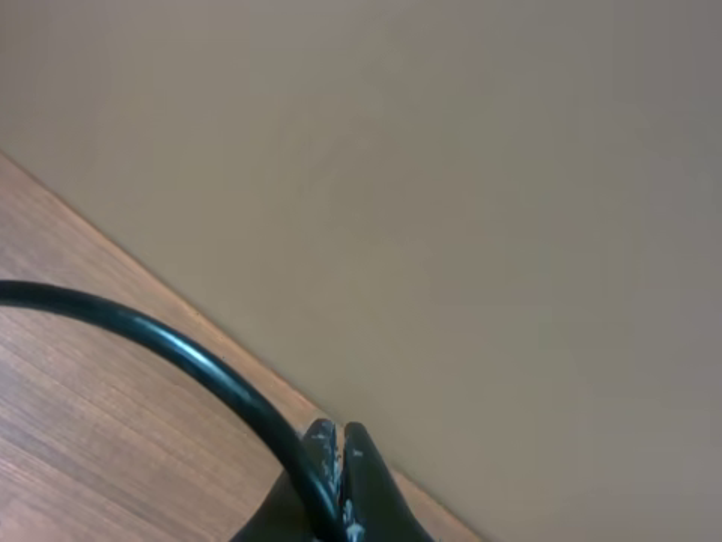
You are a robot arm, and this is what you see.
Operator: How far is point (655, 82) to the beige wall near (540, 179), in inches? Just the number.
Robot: 4.3
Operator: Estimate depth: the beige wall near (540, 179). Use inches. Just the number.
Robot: 17.1
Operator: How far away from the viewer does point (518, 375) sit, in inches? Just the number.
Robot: 21.9
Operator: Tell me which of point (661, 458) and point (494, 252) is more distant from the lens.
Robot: point (661, 458)
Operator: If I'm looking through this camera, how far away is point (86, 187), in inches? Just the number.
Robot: 22.6
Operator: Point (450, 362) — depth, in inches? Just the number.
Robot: 22.5
